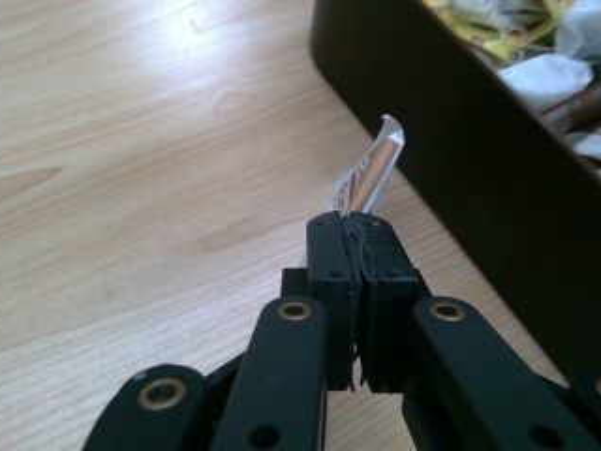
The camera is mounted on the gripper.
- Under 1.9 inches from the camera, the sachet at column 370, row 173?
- No
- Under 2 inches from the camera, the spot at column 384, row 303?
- No
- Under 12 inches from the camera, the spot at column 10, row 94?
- Yes
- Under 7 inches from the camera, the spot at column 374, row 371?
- Yes
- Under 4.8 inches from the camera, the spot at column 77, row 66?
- No
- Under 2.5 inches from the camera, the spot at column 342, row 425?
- No
